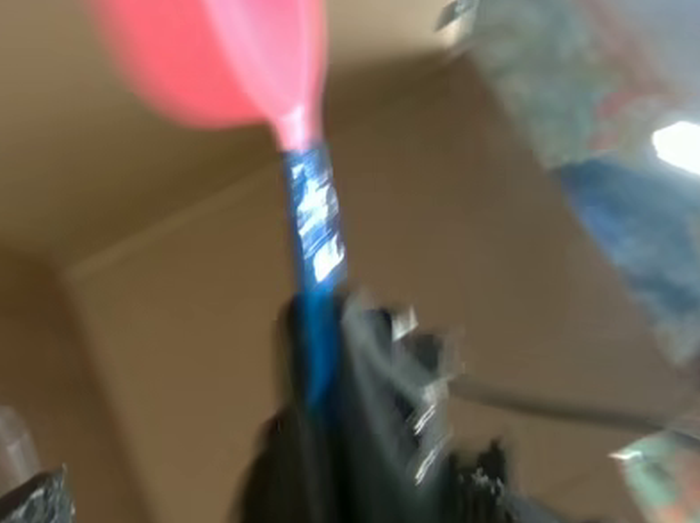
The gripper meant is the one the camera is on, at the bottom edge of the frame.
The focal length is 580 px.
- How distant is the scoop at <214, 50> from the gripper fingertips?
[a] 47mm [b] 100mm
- [b] 100mm
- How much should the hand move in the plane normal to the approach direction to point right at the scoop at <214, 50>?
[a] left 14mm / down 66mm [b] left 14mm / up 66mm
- [b] left 14mm / up 66mm
